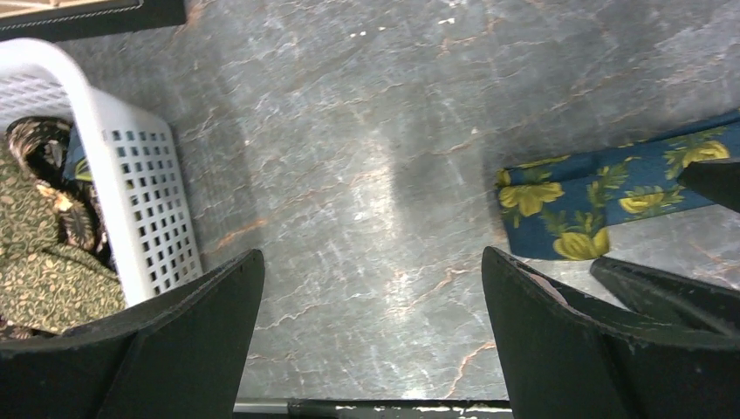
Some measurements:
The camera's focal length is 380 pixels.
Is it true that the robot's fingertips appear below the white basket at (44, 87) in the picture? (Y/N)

Y

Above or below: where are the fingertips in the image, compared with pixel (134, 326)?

above

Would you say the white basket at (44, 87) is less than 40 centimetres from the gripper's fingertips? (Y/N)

Y

